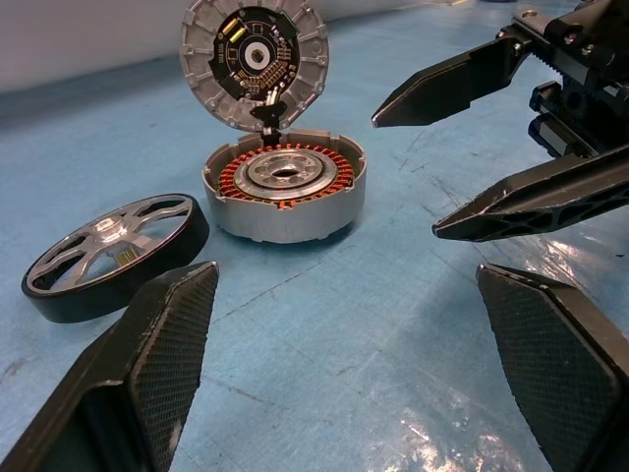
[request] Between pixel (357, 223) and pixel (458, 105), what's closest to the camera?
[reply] pixel (458, 105)
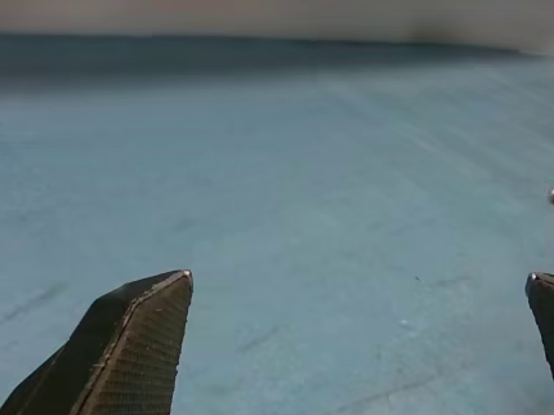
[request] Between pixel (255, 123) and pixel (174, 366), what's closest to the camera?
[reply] pixel (174, 366)
